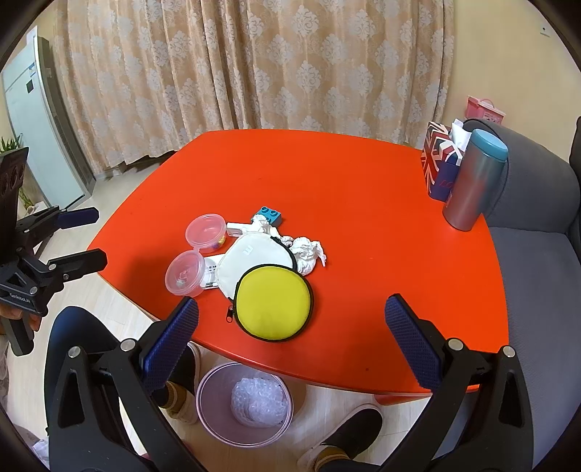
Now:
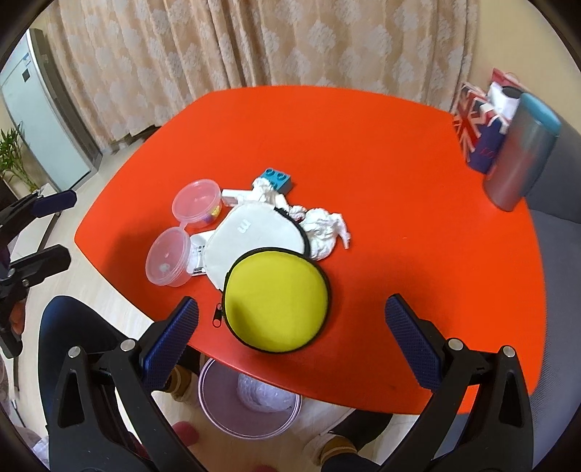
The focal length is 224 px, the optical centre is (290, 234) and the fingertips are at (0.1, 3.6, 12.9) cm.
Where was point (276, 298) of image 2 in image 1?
[274, 298]
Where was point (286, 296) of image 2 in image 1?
[280, 297]
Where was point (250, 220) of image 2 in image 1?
[252, 245]
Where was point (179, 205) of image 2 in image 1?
[192, 233]
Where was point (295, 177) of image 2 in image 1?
[285, 213]
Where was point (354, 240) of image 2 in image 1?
[330, 260]
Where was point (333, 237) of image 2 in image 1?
[314, 258]
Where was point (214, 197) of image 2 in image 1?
[220, 228]
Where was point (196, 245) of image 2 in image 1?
[207, 266]
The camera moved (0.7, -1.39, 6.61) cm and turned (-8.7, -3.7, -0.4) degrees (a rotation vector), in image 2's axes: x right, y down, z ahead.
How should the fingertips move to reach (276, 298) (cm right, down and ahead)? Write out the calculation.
In image 1: (274, 298)
Lens distortion: small
Without the rotation = (274, 298) rotated by (8.7, 3.7, 0.4) degrees = (288, 262)
Shift in y = 262 - 298 = -36 px
Pixels from centre = 262 - 234 = 28 px
Depth = (focal length * move down - pixels from centre * move ahead) / shift = (224 * (-1.39) - 28 * 6.61) / (-36) = (-311.36 - 185.08) / (-36) = -496.44 / (-36) = 13.8 cm
Right of the camera: about -0.9 cm
Down from the camera: about 4.1 cm
From the fingertips = (right, down, depth) - fingertips = (-0.9, 4.1, 13.8) - (0.1, 3.6, 12.9) = (-1.0, 0.5, 0.9) cm
Is that point where the fingertips would close? maybe
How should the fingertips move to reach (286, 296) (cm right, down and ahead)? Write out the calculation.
In image 1: (280, 297)
Lens distortion: small
Without the rotation = (280, 297) rotated by (8.7, 3.7, 0.4) degrees = (294, 261)
Shift in y = 261 - 296 = -35 px
Pixels from centre = 261 - 234 = 27 px
Depth = (focal length * move down - pixels from centre * move ahead) / shift = (224 * (-1.39) - 27 * 6.61) / (-35) = (-311.36 - 178.47) / (-35) = -489.83 / (-35) = 14.0 cm
Right of the camera = (x - centre x) * depth / focal length = (286 - 290) * 14.0 / 224 = -0.2 cm
Down from the camera = (y - centre y) * depth / focal length = (296 - 234) * 14.0 / 224 = 3.9 cm
From the fingertips = (right, down, depth) - fingertips = (-0.2, 3.9, 14.0) - (0.1, 3.6, 12.9) = (-0.3, 0.3, 1.1) cm
Is that point where the fingertips would close? maybe
